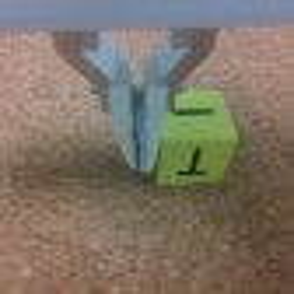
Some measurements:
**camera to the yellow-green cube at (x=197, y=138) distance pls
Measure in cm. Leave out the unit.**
17.7

